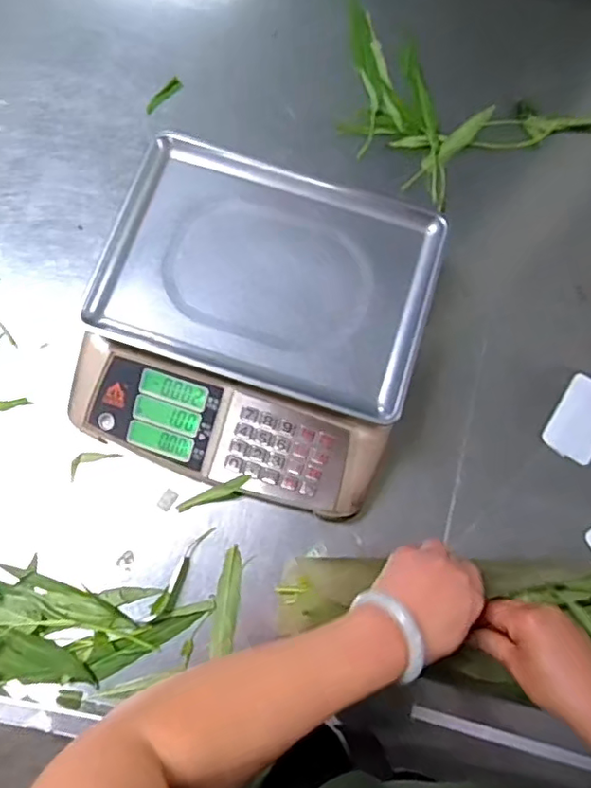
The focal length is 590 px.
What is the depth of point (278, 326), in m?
0.61
